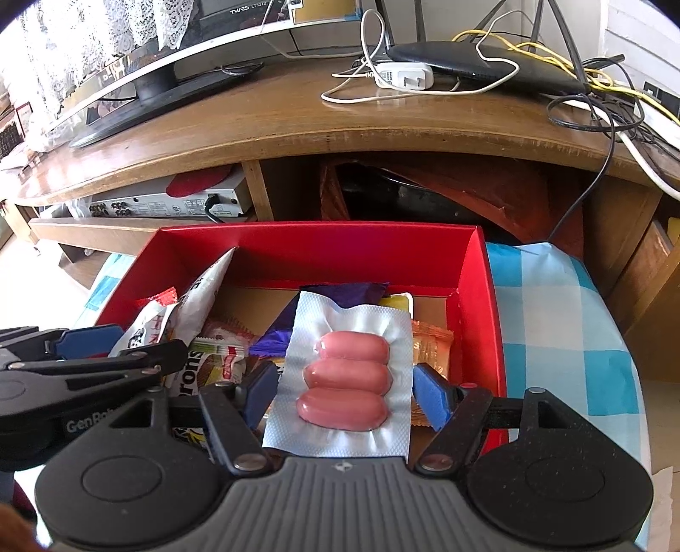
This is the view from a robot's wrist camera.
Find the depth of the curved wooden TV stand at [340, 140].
about 8.0in
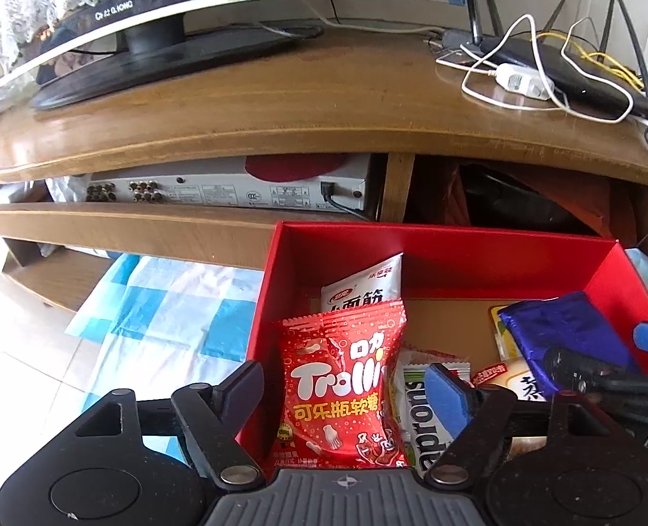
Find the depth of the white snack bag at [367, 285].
about 9.7in
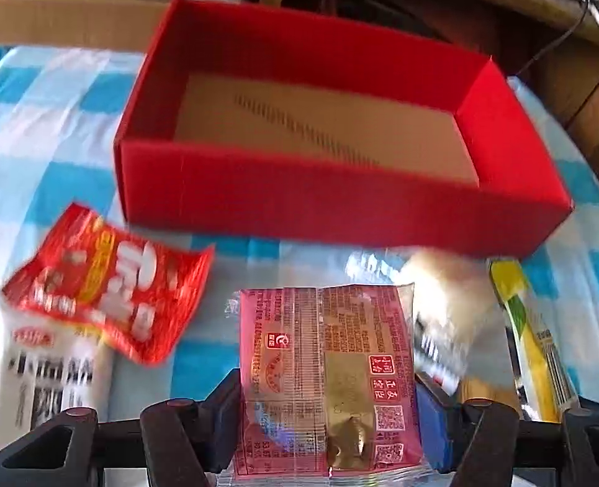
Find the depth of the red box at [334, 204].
about 10.6in
